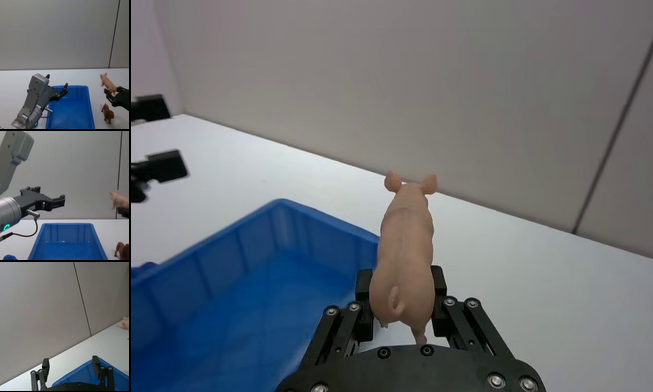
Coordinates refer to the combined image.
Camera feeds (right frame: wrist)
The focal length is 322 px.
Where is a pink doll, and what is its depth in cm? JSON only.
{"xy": [407, 245], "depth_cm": 15.3}
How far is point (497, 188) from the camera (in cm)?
51.9
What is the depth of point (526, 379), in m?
0.094
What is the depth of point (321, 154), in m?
0.680
